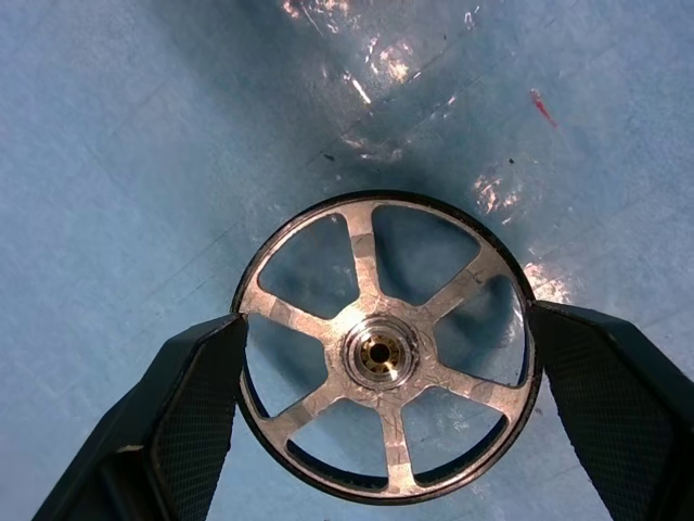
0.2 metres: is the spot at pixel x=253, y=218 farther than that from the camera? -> no
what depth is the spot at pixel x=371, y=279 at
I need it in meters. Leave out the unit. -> 0.109
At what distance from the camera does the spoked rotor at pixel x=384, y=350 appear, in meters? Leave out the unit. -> 0.106
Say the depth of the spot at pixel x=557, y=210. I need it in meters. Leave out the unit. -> 0.118
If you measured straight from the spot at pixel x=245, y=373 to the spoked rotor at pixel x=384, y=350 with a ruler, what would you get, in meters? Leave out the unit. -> 0.040
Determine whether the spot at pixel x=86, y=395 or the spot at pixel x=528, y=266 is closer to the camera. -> spot at pixel x=528, y=266
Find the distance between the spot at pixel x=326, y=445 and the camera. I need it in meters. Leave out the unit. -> 0.152
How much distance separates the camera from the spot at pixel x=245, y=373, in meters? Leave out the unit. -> 0.118
